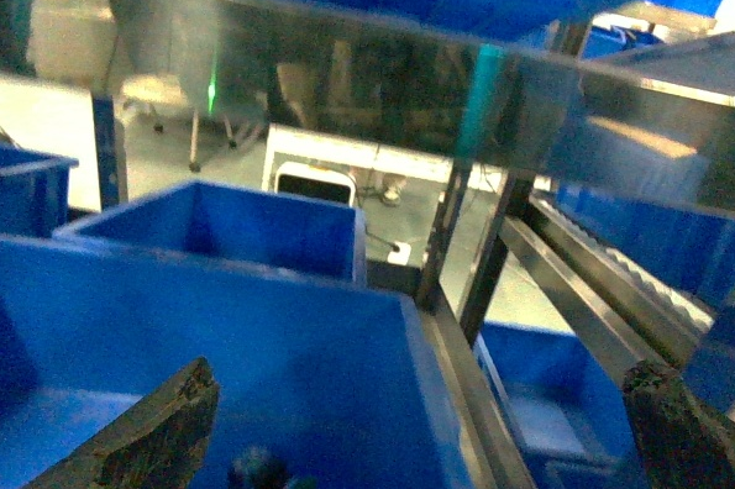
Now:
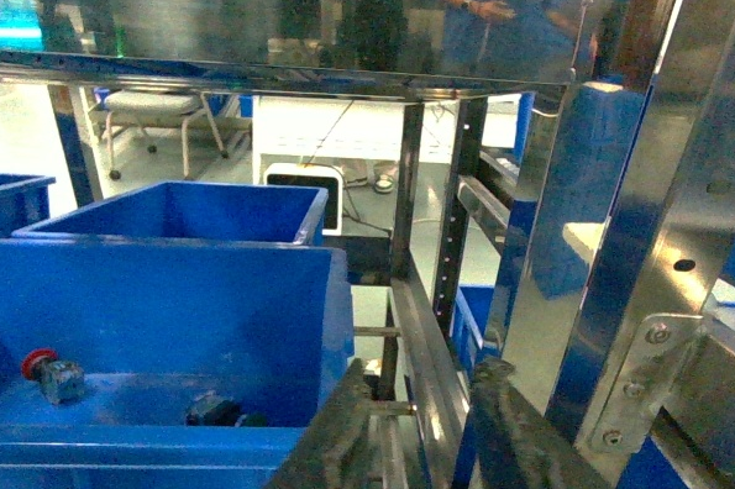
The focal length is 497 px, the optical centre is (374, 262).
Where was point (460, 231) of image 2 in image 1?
[495, 270]
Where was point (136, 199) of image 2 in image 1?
[167, 200]
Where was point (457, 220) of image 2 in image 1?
[494, 258]
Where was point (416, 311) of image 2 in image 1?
[446, 349]
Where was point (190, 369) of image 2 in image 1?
[226, 405]
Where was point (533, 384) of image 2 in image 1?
out of view
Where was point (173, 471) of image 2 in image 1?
out of view
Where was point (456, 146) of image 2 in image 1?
[505, 186]
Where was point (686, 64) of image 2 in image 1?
out of view
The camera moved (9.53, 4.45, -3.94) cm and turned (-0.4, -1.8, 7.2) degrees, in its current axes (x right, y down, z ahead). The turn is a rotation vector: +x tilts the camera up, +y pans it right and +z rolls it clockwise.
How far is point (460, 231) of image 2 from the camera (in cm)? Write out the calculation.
In image 1: (495, 270)
Lens distortion: small
With the camera's turn undone = (495, 270) rotated by (0.4, 1.8, -7.2) degrees = (511, 250)
Shift in x = 511 - 460 = 51 px
Pixels from centre = 511 - 374 = 137 px
Depth = (focal length * move right - pixels from centre * move ahead) / shift = (497 * 9.53 - 137 * (-3.94)) / 51 = (4736.41 - (-539.78)) / 51 = 5276.19 / 51 = 103.5 cm
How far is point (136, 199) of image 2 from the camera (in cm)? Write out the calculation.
In image 1: (167, 200)
Lens distortion: small
With the camera's turn undone = (167, 200) rotated by (0.4, 1.8, -7.2) degrees = (179, 222)
Shift in x = 179 - 136 = 43 px
Pixels from centre = 179 - 374 = -195 px
Depth = (focal length * move right - pixels from centre * move ahead) / shift = (497 * 9.53 - (-195) * (-3.94)) / 43 = (4736.41 - 768.3) / 43 = 3968.11 / 43 = 92.3 cm
